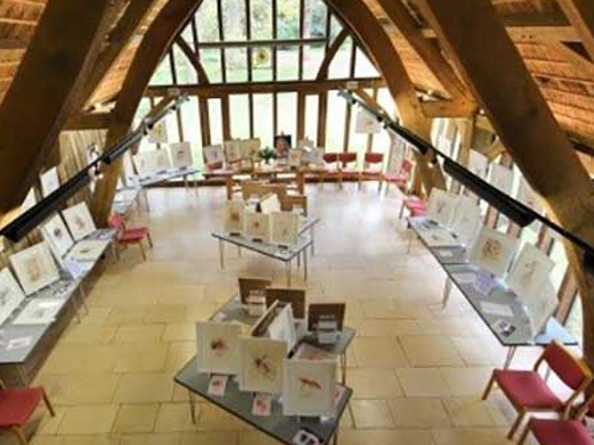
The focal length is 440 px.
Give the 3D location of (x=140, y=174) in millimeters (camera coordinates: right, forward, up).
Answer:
(-3400, 9212, 1033)

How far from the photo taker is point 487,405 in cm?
479

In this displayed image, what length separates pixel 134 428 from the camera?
4300 millimetres

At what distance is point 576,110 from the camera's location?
19.3 feet

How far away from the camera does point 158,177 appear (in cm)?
926

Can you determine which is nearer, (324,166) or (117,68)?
(117,68)

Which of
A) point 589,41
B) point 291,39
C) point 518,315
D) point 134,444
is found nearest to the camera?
point 589,41

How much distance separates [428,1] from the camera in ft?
9.12

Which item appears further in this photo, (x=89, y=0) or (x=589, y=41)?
(x=589, y=41)

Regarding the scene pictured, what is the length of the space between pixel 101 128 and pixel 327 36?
5.93m

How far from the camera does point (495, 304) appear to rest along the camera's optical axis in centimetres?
512

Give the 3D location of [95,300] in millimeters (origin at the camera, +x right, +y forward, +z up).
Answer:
(-2993, 6284, -1154)

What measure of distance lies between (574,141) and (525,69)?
4290 millimetres

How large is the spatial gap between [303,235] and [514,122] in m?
3.96

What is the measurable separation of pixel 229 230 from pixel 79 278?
2217mm

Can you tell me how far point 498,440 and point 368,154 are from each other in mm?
7254

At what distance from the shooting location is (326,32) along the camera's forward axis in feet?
34.1

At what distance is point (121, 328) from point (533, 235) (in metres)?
6.83

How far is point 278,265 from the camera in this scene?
7.33 meters

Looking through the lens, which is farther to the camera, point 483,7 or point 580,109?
point 580,109

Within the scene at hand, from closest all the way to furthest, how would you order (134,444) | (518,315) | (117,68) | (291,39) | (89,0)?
(89,0) < (134,444) < (518,315) < (117,68) < (291,39)

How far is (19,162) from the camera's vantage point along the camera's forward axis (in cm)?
286

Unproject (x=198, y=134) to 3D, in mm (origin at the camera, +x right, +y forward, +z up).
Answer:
(-2618, 11364, 2309)
